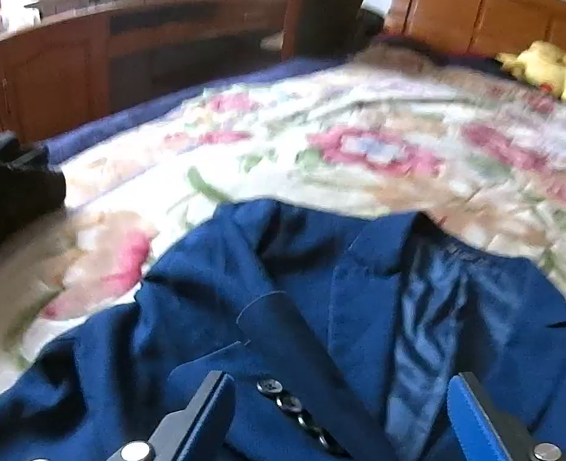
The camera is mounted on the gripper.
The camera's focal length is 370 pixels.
[INFO] the blue jacket at pixel <283, 351> depth (centimeters): 18.3
[INFO] more distant: the spot at <206, 430> or the spot at <555, 355>: spot at <555, 355>
[INFO] range to the spot at <347, 414> (centimeters): 15.6
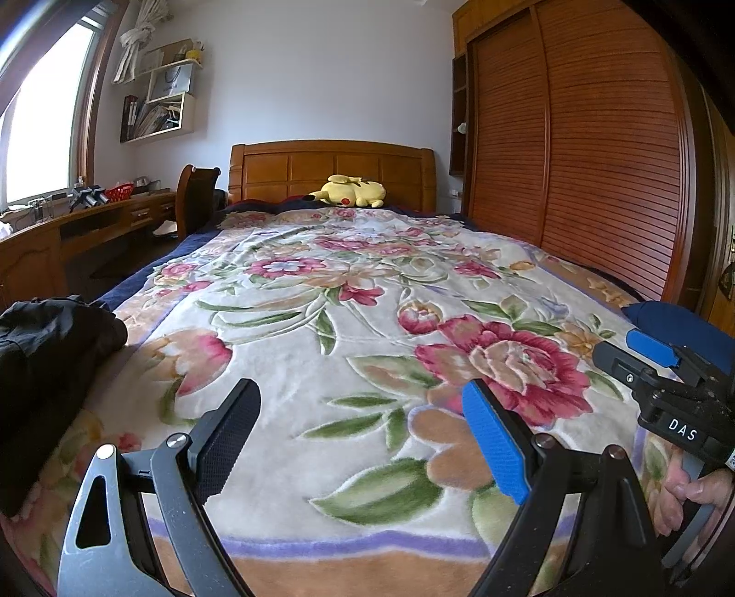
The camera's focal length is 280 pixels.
[INFO] the spot at <279, 292> depth (centimeters): 54.3
[INFO] more distant: the wooden headboard at pixel <331, 170> or the spot at <266, 273>: wooden headboard at pixel <331, 170>
[INFO] range to the floral blanket at pixel <349, 322> (centimeters): 44.8
